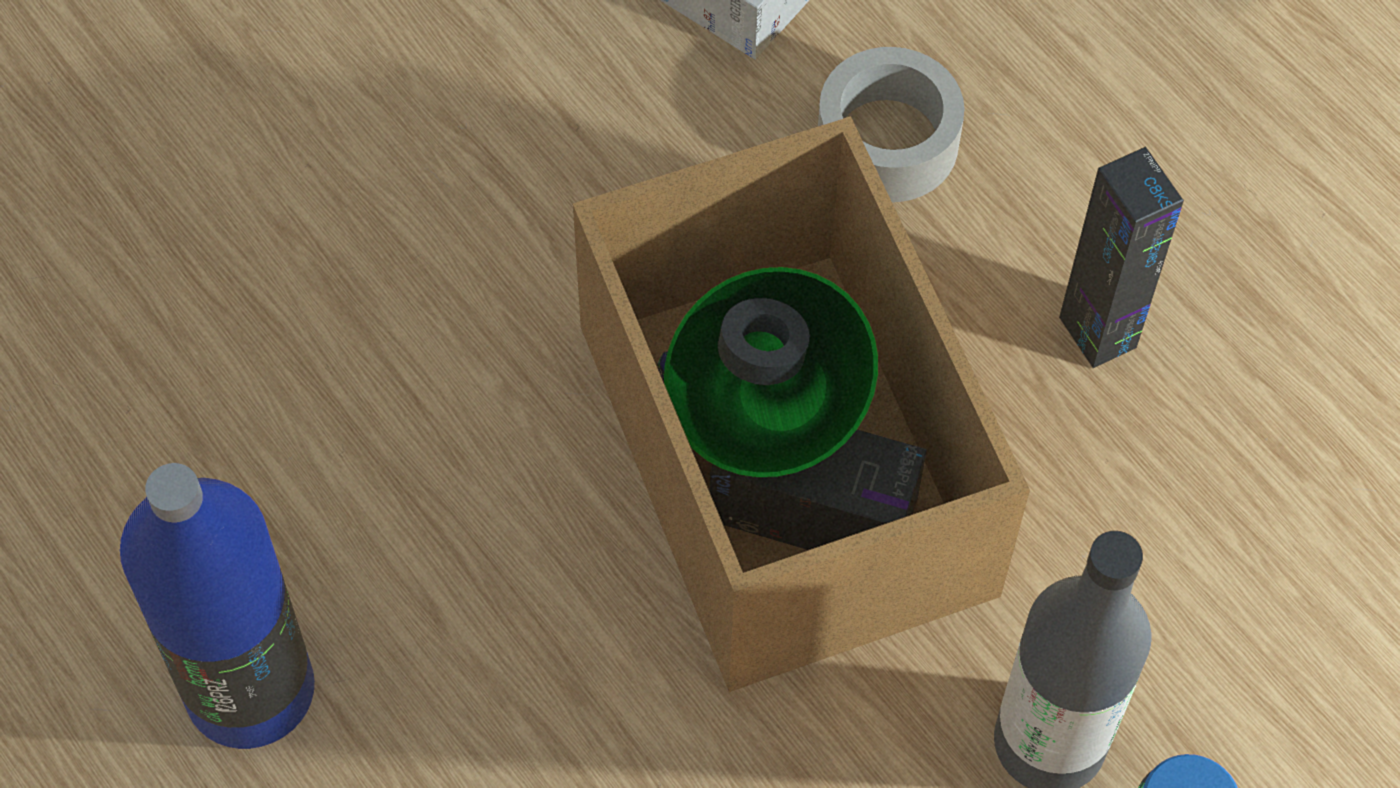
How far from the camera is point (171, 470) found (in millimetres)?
1520

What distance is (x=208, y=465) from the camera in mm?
1867

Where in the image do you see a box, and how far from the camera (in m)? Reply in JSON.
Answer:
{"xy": [1120, 256], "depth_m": 1.777}

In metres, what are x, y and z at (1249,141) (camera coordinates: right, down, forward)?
(0.414, -0.190, 2.001)

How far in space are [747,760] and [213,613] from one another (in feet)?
1.29

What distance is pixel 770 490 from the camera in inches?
69.81

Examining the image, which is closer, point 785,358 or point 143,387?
point 785,358

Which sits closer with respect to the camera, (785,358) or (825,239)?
(785,358)

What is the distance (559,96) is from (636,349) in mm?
360

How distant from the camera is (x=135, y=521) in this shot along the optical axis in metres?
1.56

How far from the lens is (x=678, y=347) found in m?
1.78

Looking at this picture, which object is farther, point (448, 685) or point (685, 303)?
point (685, 303)

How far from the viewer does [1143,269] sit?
1801mm

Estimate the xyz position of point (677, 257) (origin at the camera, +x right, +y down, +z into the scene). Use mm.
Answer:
(-16, -96, 1864)

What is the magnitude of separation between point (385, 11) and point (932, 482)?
57.2cm

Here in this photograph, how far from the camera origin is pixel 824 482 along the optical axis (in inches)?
69.83

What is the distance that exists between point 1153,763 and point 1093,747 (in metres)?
0.10

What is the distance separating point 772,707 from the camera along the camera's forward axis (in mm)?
1787
